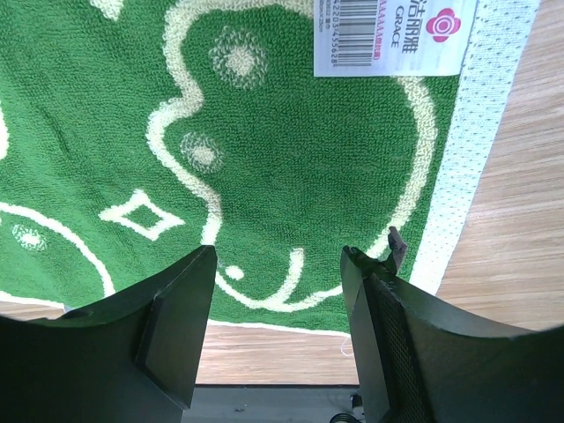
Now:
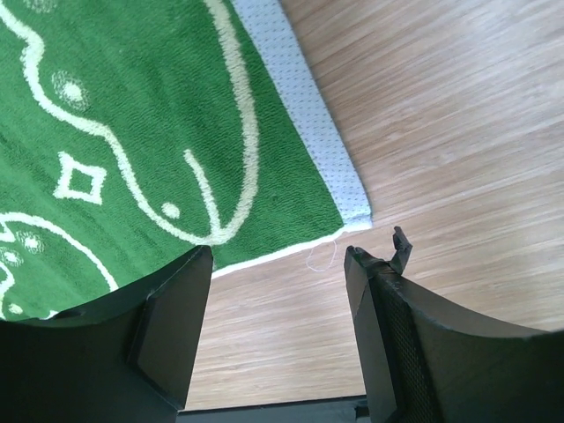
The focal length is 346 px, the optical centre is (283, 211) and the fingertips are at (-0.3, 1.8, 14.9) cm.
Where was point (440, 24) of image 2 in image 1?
out of view
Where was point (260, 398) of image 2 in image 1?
[246, 379]
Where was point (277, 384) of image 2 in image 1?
[270, 367]
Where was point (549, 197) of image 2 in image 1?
out of view
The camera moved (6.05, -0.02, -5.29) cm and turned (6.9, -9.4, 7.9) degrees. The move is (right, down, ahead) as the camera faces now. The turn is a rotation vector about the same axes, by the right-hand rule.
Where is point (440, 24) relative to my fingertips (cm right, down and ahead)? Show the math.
Same point in image 1: out of view, so can't triangulate
Depth ~ 13.0 cm
Right of the camera = (x - centre x) * depth / focal length = (440 - 283) * 13.0 / 346 = 5.9 cm
Down from the camera = (y - centre y) * depth / focal length = (24 - 211) * 13.0 / 346 = -7.0 cm
Offset = (right, down, depth) - fingertips = (5.9, -7.0, 13.0) - (-0.3, 1.8, 14.9) = (6.2, -8.8, -1.9) cm
Is that point where the fingertips would close? no
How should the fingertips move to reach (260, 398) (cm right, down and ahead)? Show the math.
Same point in image 1: (246, 379)
Lens distortion: small
Without the rotation = (246, 379) rotated by (-6.9, 9.4, -7.9) degrees = (330, 434)
Disparity in x = 330 - 260 = 70 px
Pixels from centre = 330 - 283 = 47 px
Depth = (focal length * move right - pixels from centre * move ahead) / disparity = (346 * 6.05 - 47 * (-5.29)) / 70 = (2093.3 - (-248.63)) / 70 = 2341.93 / 70 = 33.5 cm
Right of the camera ~ -2.2 cm
Down from the camera ~ 18.4 cm
Offset = (right, down, depth) - fingertips = (-2.2, 18.4, 33.5) - (-0.3, 1.8, 14.9) = (-1.9, 16.6, 18.6) cm
Is that point where the fingertips would close? no
